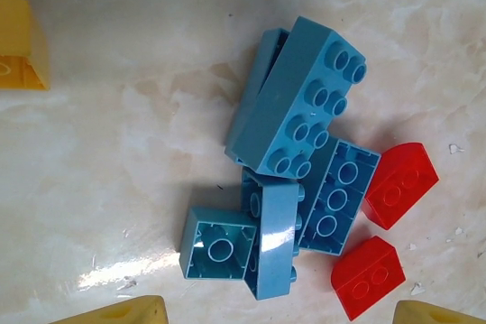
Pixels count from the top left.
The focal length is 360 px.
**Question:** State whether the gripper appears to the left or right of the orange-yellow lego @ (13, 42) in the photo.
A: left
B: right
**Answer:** B: right

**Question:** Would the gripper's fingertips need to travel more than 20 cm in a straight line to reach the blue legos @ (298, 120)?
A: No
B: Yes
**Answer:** A: No

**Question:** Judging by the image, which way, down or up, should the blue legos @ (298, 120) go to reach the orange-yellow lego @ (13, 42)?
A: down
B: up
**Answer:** B: up

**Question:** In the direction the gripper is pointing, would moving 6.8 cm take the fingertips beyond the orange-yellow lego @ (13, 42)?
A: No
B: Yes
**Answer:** B: Yes

